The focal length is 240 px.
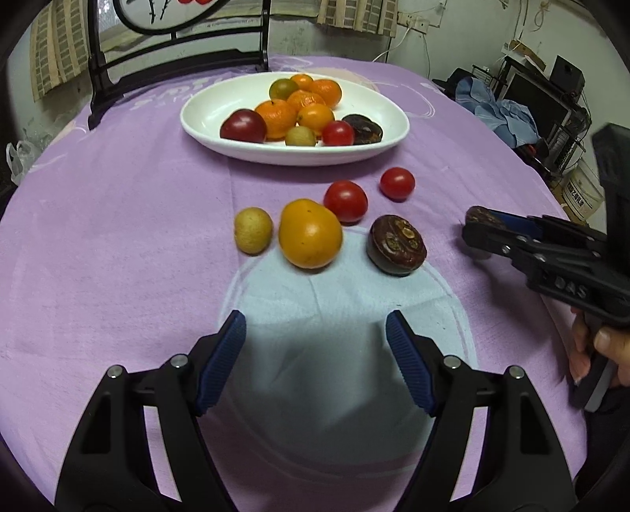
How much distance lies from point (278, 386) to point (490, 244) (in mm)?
157

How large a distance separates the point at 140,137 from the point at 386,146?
27.8 centimetres

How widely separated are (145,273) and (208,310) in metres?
0.05

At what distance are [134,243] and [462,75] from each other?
1341 millimetres

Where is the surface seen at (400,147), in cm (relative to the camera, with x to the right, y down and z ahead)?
(10.0, -12.1, 25.3)

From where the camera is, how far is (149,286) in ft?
0.41

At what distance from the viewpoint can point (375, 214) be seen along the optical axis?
0.596 ft

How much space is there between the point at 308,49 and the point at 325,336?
1.15 meters

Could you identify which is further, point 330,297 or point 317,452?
point 330,297

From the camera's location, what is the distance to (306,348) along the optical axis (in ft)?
0.39

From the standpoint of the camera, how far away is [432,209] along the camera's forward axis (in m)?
0.20

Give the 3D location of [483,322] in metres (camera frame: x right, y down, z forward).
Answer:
(0.120, 0.052, 0.137)

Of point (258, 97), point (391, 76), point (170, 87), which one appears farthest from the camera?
point (391, 76)

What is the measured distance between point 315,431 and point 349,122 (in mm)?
242

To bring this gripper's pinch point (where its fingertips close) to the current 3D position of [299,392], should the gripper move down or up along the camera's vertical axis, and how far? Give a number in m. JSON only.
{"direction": "down", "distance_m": 0.036}

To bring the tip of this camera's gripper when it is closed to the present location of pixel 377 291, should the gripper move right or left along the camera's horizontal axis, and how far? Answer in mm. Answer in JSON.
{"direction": "right", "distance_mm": 38}

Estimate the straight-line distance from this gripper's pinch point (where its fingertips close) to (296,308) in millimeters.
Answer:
11

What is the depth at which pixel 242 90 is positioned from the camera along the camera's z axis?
0.27 meters

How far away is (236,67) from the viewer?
14.36 inches

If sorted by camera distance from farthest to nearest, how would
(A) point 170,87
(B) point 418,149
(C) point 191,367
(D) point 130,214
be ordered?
(A) point 170,87
(B) point 418,149
(D) point 130,214
(C) point 191,367

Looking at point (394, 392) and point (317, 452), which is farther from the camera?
point (394, 392)

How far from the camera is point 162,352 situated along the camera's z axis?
105 mm

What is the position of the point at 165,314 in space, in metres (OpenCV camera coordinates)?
(-0.086, 0.037, 0.117)

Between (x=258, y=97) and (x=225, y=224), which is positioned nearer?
(x=225, y=224)

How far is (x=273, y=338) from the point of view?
12.1 centimetres

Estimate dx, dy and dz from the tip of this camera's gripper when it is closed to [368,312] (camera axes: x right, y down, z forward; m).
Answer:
(0.032, 0.002, 0.005)

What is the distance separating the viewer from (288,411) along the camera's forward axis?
0.10 meters
